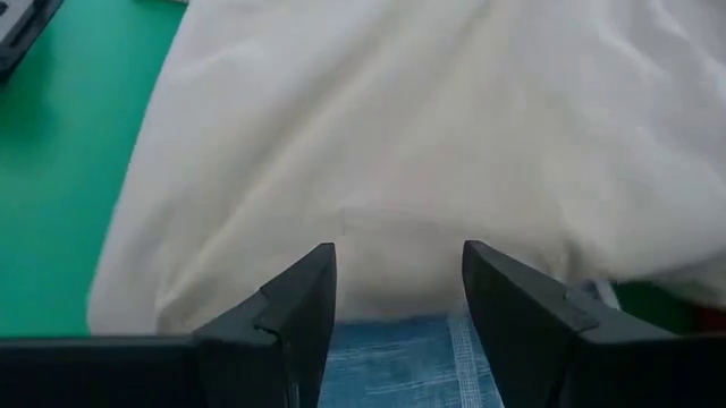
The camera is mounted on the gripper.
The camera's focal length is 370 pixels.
Q: Judging by depth only, is the surface at (x=576, y=306) nearer to the viewer than the surface at (x=133, y=104)?
A: Yes
Q: Can you tell how far the surface at (x=304, y=290) is from the camera?
A: 76 mm
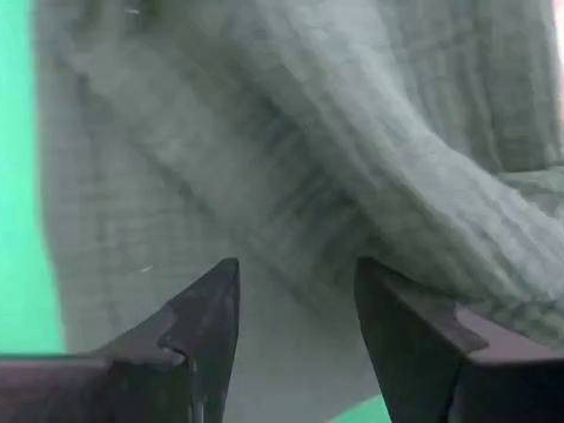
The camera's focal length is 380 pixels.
Q: Can you tell how far the surface at (x=411, y=273) is from the camera?
A: 88 mm
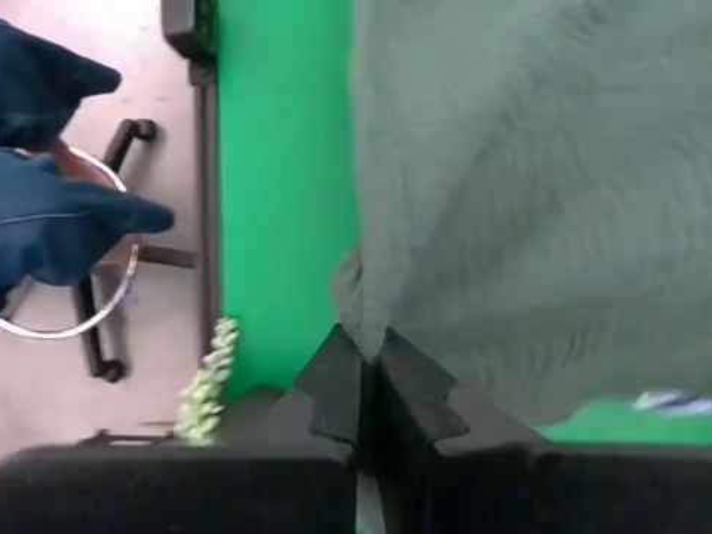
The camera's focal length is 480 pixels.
Q: Can you tell how far the surface at (x=157, y=297) is from the camera?
A: 1254 mm
